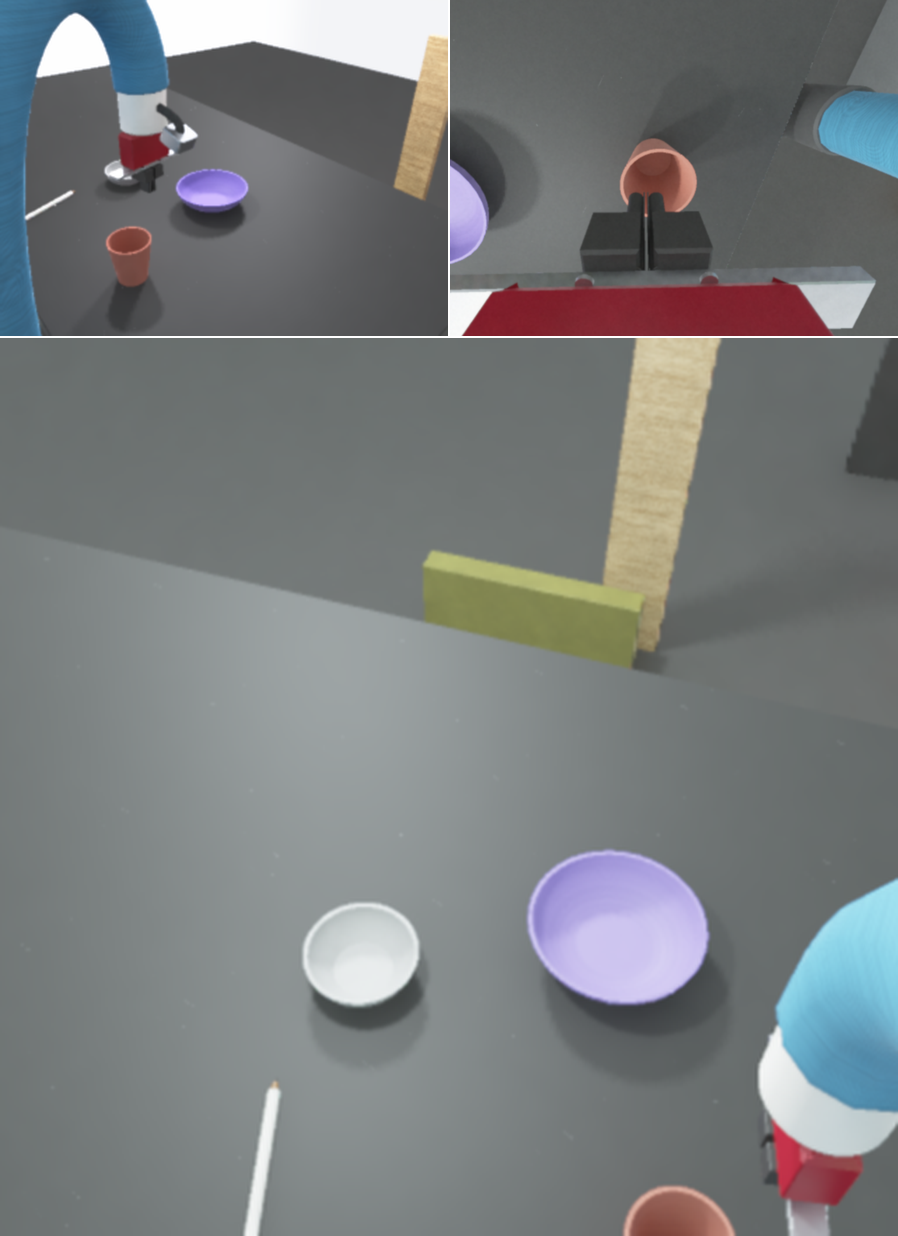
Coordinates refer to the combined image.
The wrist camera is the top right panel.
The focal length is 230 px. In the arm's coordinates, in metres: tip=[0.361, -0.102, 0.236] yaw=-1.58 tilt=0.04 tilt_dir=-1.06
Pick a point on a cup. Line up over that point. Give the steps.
Cup: pixel (659, 175)
Where the gripper would land: (639, 128)
Offset right in the picture: about 0.027 m
Offset up in the picture: about -0.064 m
Picture right, in the arm's axes = (cos(yaw), sin(yaw)) = (cos(-1.58), sin(-1.58)) = (-0.009, -1.000)
Picture up, in the arm's axes = (-sin(yaw), cos(yaw)) = (1.000, -0.009)
Move = offset right * picture right + offset up * picture up = 0.027 * (-0.009, -1.000) + (-0.064) * (1.000, -0.009) = (-0.064, -0.026) m
Target = tip + move = (0.361, -0.102) + (-0.064, -0.026) = (0.297, -0.128) m
Distance to move = sqrt((-0.064)^2 + (-0.026)^2) = 0.069 m
Lined up already (within 0.02 m)? 0.069 >= 0.02, so no
